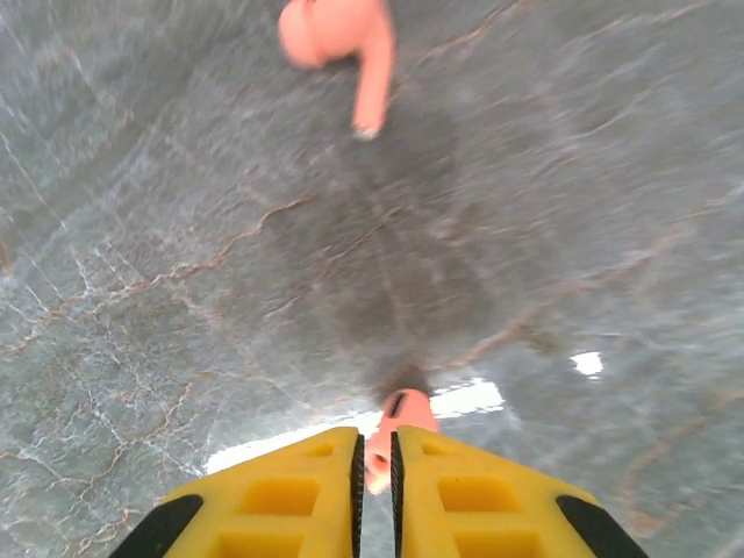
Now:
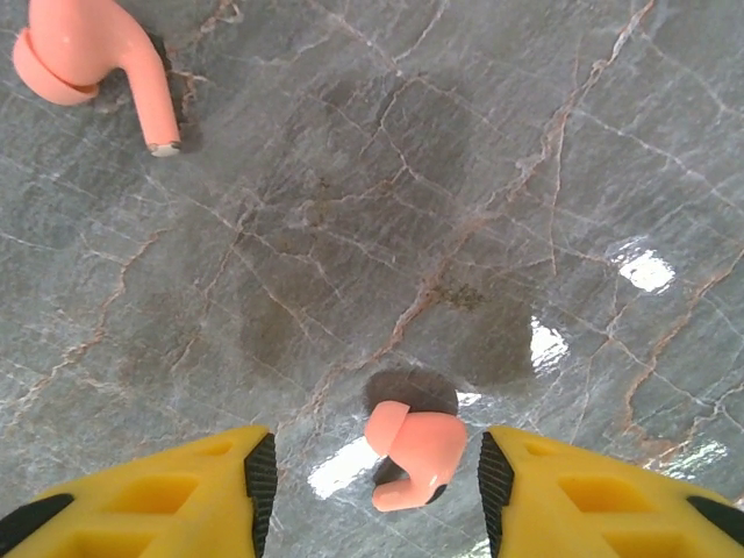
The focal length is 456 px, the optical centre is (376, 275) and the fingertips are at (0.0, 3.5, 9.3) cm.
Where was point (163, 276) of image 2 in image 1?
[300, 232]
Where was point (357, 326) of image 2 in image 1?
[445, 334]
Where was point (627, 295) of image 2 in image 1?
[667, 386]
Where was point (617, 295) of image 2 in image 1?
[659, 384]
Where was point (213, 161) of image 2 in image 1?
[390, 155]
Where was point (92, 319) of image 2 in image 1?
[216, 245]
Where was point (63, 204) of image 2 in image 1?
[242, 140]
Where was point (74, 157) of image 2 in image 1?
[274, 105]
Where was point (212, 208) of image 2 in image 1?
[370, 193]
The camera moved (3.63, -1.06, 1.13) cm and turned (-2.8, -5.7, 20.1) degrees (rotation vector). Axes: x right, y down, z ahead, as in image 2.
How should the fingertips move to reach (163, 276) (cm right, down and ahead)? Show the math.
Same point in image 1: (300, 232)
Lens distortion: small
With the camera's turn undone = (300, 232) rotated by (2.8, 5.7, -20.1) degrees = (331, 231)
Disparity in x = 331 - 163 = 168 px
Pixels from centre = 331 - 376 = -45 px
Depth = (focal length * move right - pixels from centre * move ahead) / disparity = (456 * 3.63 - (-45) * 1.13) / 168 = (1655.28 - (-50.85)) / 168 = 1706.13 / 168 = 10.2 cm
Right of the camera = (x - centre x) * depth / focal length = (163 - 376) * 10.2 / 456 = -4.8 cm
Down from the camera = (y - centre y) * depth / focal length = (276 - 275) * 10.2 / 456 = 0.0 cm
From the fingertips = (right, down, depth) - fingertips = (-4.8, 0.0, 10.2) - (0.0, 3.5, 9.3) = (-4.8, -3.5, 0.9) cm
Between the fingers? no
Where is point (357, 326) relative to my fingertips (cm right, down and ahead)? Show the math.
Same point in image 1: (445, 334)
Lens distortion: small
With the camera's turn undone = (445, 334) rotated by (2.8, 5.7, -20.1) degrees = (504, 277)
Disparity in x = 504 - 357 = 147 px
Pixels from centre = 504 - 376 = 128 px
Depth = (focal length * move right - pixels from centre * move ahead) / disparity = (456 * 3.63 - 128 * 1.13) / 147 = (1655.28 - 144.64) / 147 = 1510.64 / 147 = 10.3 cm
Right of the camera = (x - centre x) * depth / focal length = (357 - 376) * 10.3 / 456 = -0.4 cm
Down from the camera = (y - centre y) * depth / focal length = (326 - 275) * 10.3 / 456 = 1.2 cm
From the fingertips = (right, down, depth) - fingertips = (-0.4, 1.2, 10.3) - (0.0, 3.5, 9.3) = (-0.4, -2.3, 1.0) cm
Between the fingers? no
